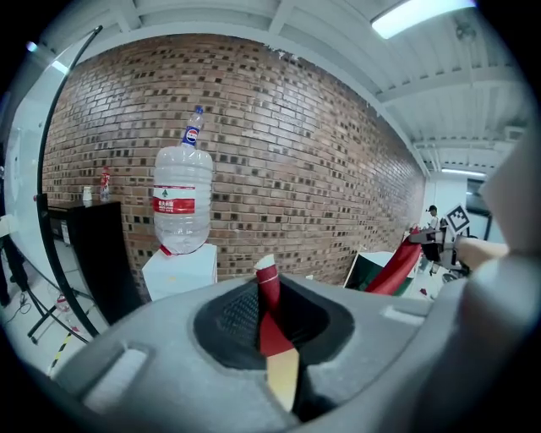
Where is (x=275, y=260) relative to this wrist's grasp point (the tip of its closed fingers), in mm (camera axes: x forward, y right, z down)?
(877, 39, 330)

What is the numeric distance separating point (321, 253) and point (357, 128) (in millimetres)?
1325

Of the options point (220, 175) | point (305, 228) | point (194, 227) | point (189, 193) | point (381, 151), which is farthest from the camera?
point (381, 151)

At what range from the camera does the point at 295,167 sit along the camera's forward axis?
2.900ft

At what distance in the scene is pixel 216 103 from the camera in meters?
0.623

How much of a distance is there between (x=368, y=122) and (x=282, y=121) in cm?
116.2

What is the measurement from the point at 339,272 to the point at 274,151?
1.474 metres

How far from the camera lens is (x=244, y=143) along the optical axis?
73.9cm

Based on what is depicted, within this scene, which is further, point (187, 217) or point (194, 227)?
point (194, 227)

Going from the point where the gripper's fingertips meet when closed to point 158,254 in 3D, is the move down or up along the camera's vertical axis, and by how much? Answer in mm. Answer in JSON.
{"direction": "down", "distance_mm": 145}

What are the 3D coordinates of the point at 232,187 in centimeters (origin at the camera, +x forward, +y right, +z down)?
(77.3, -23.3, -15.7)

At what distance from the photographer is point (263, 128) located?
0.755 metres

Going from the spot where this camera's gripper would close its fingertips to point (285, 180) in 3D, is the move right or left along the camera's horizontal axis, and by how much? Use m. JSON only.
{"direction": "right", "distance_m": 0.099}

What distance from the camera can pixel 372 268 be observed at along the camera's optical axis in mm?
1068

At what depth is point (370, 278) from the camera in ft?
3.560

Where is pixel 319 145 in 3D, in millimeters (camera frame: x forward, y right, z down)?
(911, 389, -536)

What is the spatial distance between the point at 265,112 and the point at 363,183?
3.887 ft

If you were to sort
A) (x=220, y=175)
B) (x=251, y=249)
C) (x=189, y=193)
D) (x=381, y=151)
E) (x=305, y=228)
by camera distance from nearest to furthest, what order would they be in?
(x=189, y=193) → (x=220, y=175) → (x=251, y=249) → (x=305, y=228) → (x=381, y=151)

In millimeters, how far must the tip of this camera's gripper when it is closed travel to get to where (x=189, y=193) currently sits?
448

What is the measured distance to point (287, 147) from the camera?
32.84 inches

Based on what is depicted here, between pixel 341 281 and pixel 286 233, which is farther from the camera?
pixel 341 281

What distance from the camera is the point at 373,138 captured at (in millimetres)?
1128

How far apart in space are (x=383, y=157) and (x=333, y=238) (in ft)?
4.202

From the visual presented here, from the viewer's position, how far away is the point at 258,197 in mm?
839

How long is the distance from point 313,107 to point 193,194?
1.078m

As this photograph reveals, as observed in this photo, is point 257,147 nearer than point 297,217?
Yes

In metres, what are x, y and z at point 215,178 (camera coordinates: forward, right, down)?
(0.727, -0.334, -0.209)
